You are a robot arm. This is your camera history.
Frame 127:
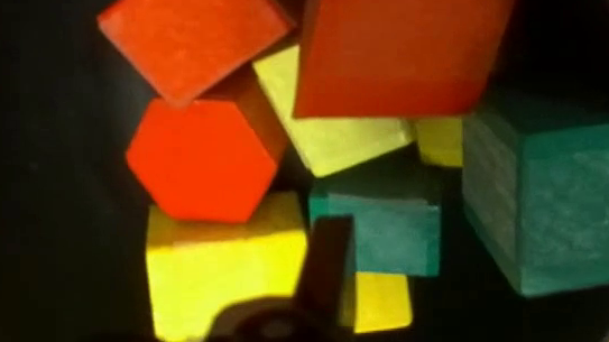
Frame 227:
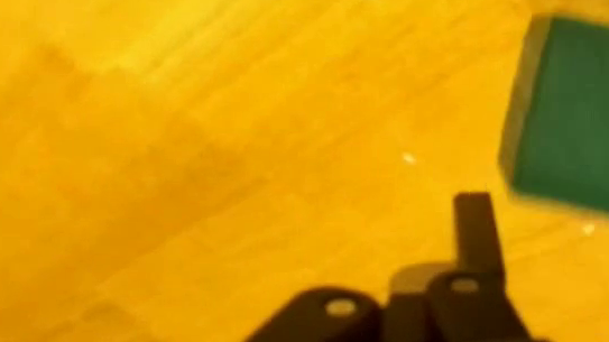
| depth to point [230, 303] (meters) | 0.43 |
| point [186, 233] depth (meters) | 0.40 |
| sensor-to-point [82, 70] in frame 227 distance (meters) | 0.34 |
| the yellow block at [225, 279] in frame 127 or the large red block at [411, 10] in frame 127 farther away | yellow block |
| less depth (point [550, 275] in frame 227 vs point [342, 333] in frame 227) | point [342, 333] in frame 227 |
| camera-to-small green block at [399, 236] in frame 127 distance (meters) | 0.21 |
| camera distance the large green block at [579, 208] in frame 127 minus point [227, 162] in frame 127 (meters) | -0.05 |
